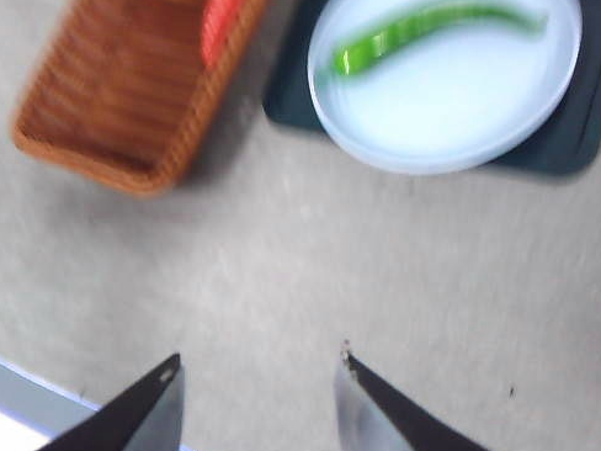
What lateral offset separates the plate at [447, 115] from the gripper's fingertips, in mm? 147 mm right
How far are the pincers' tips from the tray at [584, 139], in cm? 38.1 cm
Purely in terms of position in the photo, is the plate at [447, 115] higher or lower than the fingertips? higher
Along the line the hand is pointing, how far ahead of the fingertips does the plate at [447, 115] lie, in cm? 34.8 cm
